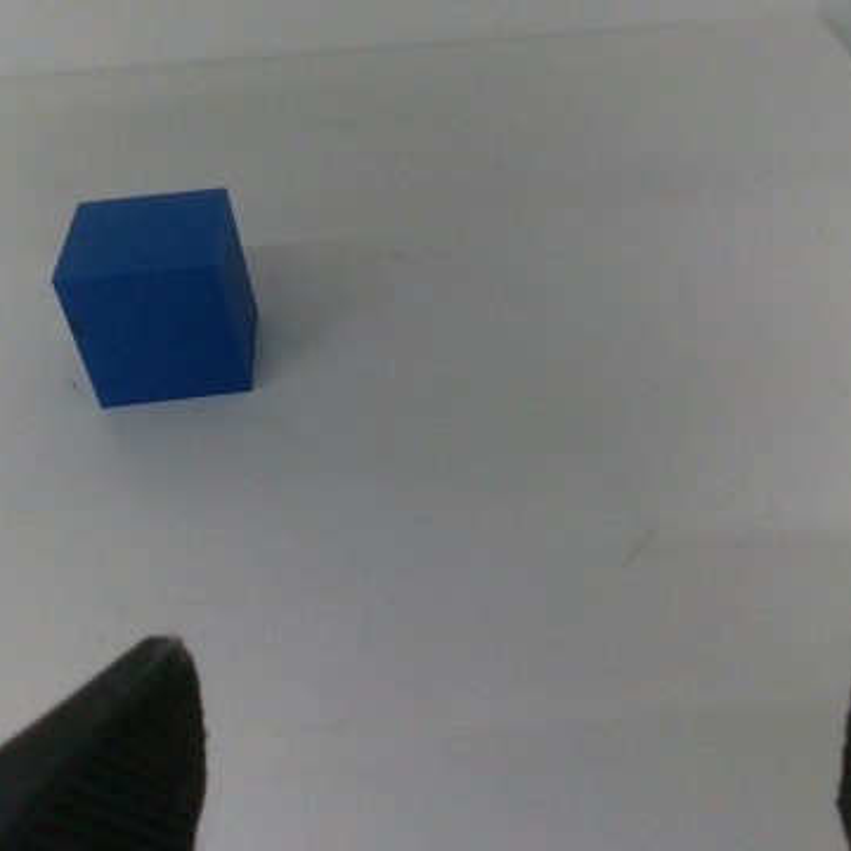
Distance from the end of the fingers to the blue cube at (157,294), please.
Around 25.8 cm, I'd say.
